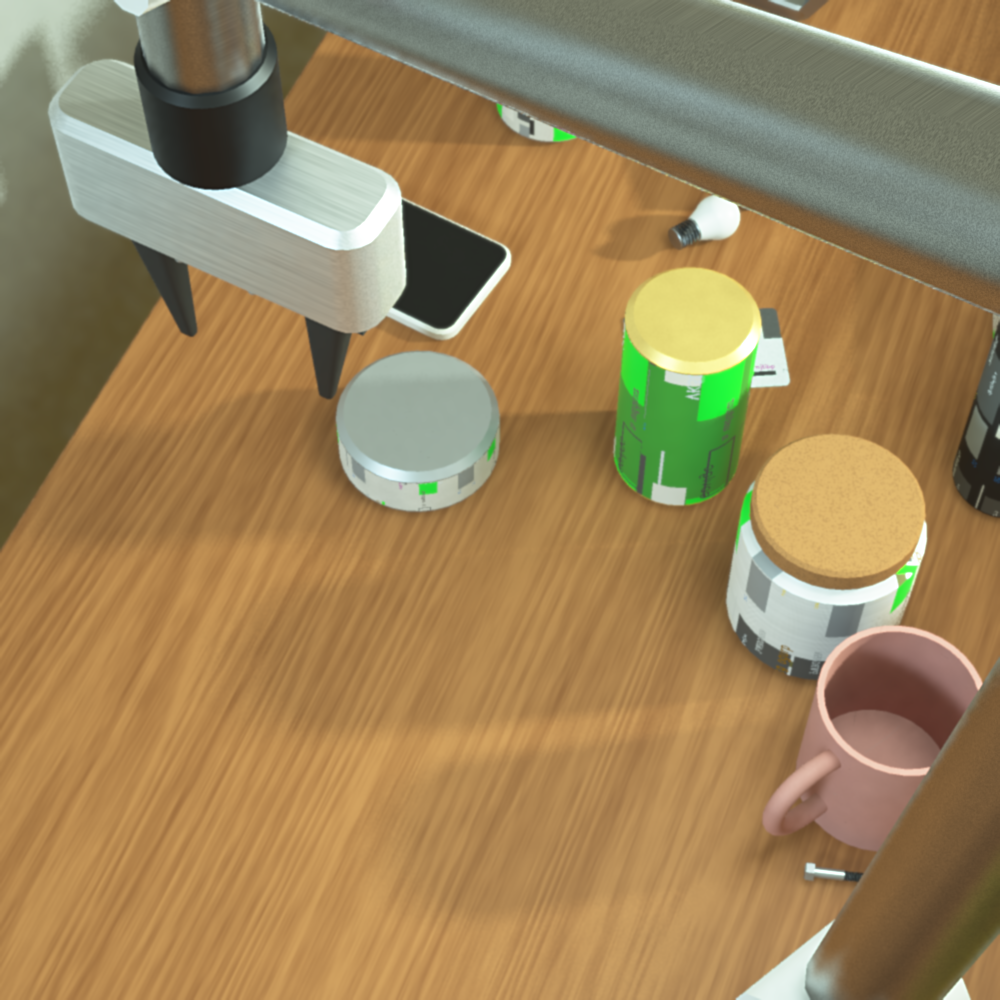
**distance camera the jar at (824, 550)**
95.7 cm

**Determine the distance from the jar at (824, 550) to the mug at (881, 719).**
10.9 cm

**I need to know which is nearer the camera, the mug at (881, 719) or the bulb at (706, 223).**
the mug

